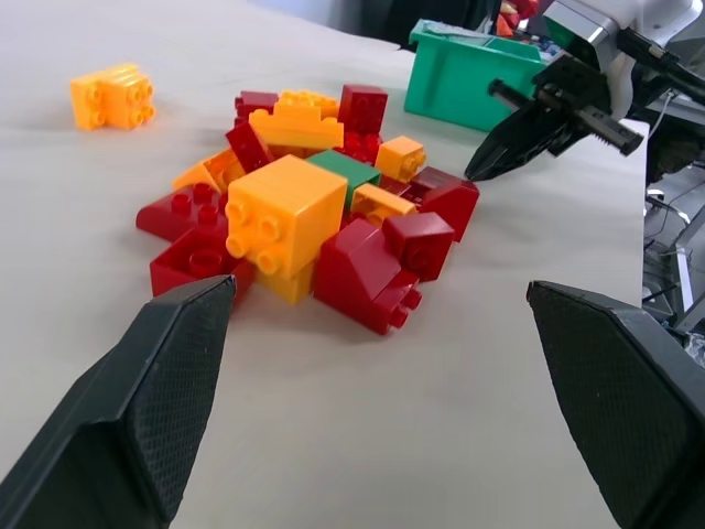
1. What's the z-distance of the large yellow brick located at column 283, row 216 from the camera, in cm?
Approximately 16.4 centimeters.
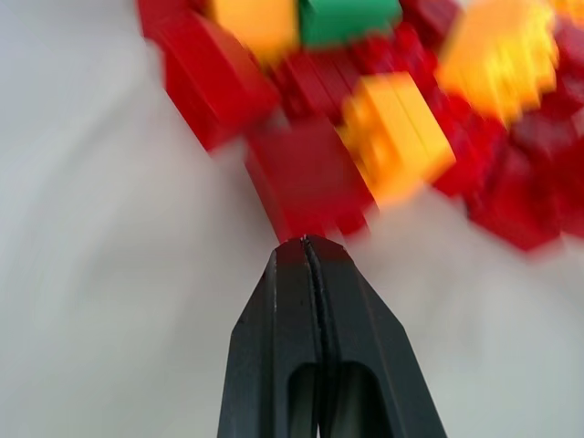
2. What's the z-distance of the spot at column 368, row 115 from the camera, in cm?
Approximately 12.7 centimeters.
